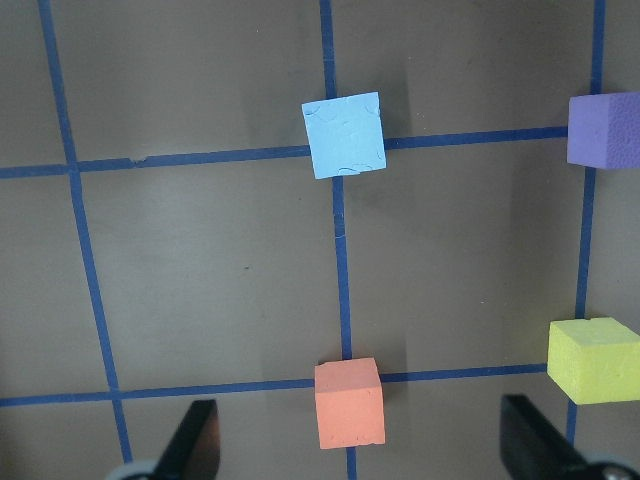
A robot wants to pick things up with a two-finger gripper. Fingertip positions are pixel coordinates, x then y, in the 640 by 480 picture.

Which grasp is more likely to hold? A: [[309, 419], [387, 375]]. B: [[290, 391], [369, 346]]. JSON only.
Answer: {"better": "A", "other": "slips"}

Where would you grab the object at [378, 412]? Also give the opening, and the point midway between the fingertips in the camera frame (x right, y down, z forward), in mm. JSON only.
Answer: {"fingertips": [[306, 403], [391, 396]], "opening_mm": 83, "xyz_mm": [26, 156, 454]}

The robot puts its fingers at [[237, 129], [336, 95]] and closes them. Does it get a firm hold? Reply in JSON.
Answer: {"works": false, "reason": "finger_hits_object"}

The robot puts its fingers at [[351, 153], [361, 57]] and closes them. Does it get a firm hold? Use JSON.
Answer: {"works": false, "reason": "finger_hits_object"}

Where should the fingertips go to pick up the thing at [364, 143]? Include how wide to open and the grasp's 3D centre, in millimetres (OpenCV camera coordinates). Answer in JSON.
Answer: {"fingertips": [[297, 143], [390, 128]], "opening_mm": 80, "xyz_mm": [19, -88, 396]}

